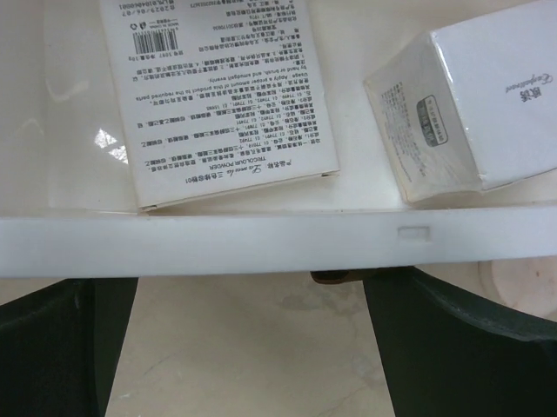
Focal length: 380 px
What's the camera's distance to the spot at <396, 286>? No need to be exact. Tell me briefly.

I'd estimate 5 in.

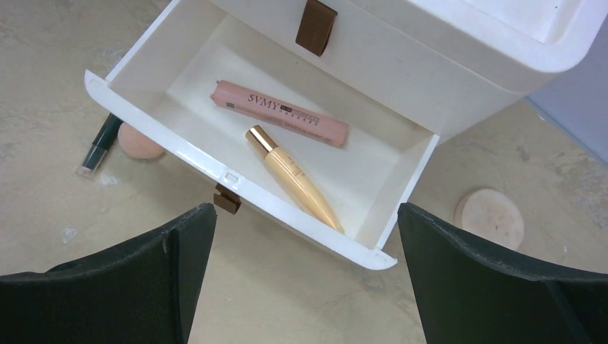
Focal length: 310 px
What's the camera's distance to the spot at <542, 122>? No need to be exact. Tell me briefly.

I'd estimate 18 in.

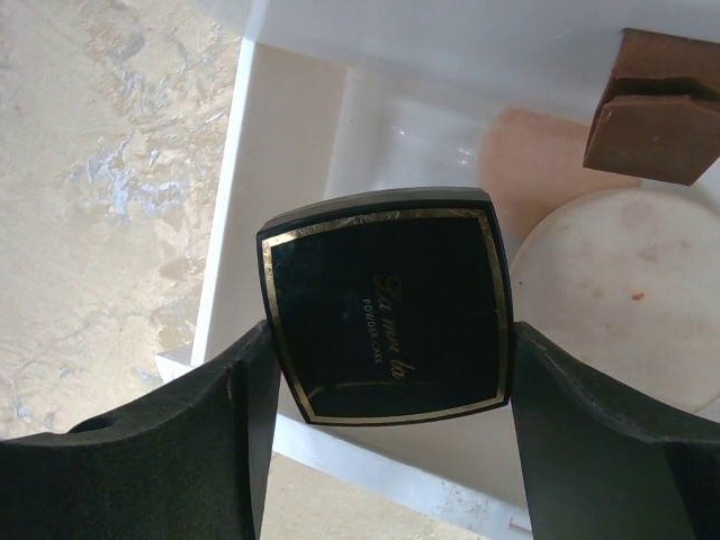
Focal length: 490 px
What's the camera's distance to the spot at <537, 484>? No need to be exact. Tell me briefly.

I'd estimate 4 in.

